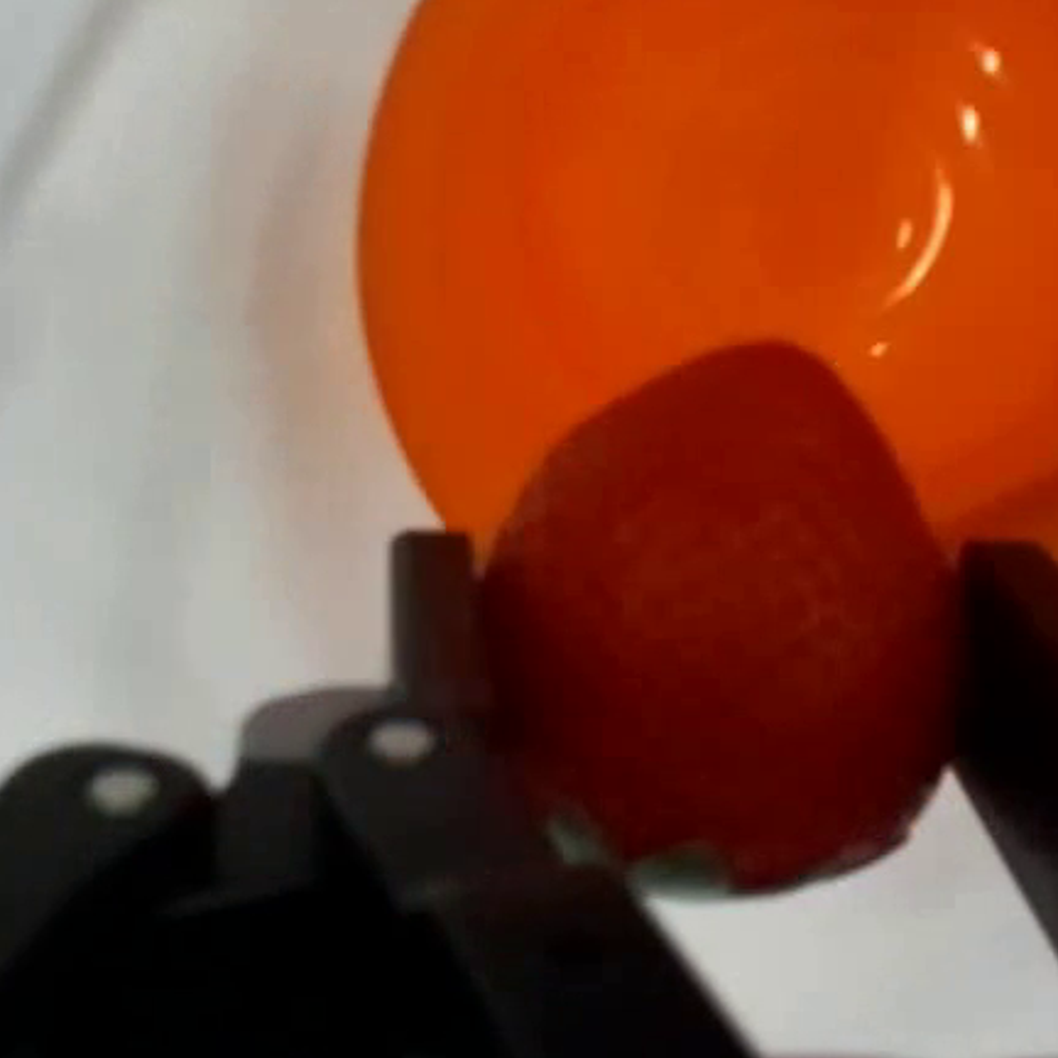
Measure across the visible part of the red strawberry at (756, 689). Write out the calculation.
True size ≈ 4.6 cm
Edge pixels: (578, 427), (872, 858)
Size in the image = √((872 - 578)² + (858 - 427)²) = 522 px
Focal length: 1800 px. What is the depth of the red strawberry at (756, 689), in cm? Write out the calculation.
Distance = focal length · true size / size in the image = 1800 · 4.6 / 522 = 15.9 cm
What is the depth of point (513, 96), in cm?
21.7
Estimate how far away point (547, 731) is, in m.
0.157
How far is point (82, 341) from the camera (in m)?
0.265
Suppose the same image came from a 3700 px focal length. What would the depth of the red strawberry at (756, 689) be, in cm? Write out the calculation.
Distance = focal length · true size / size in the image = 3700 · 4.6 / 522 = 32.6 cm
